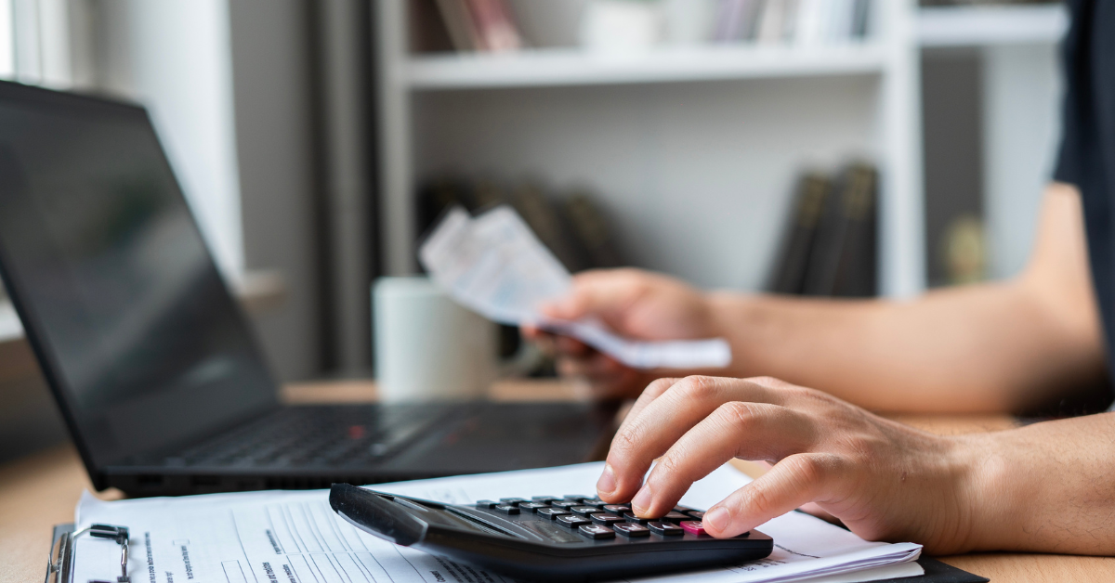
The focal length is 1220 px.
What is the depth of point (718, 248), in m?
1.76
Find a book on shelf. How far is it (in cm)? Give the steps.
Pixel: (831, 237)
Edges: (812, 294), (857, 162)
Size in pixels = √((857 − 812)² + (294 − 162)²) = 139 px
Actual size ≈ 17.9 cm
Depth = focal length × actual size / size in pixels = 1220 × 17.9 / 139 = 157.1 cm
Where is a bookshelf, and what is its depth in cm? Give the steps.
Pixel: (636, 67)
Edges: (406, 73), (885, 57)
Size in pixels = √((885 − 406)² + (73 − 57)²) = 479 px
Actual size ≈ 60.3 cm
Depth = focal length × actual size / size in pixels = 1220 × 60.3 / 479 = 153.6 cm
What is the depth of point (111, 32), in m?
1.28
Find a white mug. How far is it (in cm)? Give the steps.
Pixel: (429, 343)
Edges: (373, 292), (484, 393)
Size in pixels = √((484 − 373)² + (393 − 292)²) = 150 px
Actual size ≈ 12.3 cm
Depth = focal length × actual size / size in pixels = 1220 × 12.3 / 150 = 100.0 cm
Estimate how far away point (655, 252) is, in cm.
175.6
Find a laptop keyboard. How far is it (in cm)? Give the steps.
Pixel: (316, 438)
Edges: (163, 460), (450, 411)
Size in pixels = √((450 − 163)² + (460 − 411)²) = 291 px
Actual size ≈ 18.7 cm
Depth = focal length × actual size / size in pixels = 1220 × 18.7 / 291 = 78.4 cm
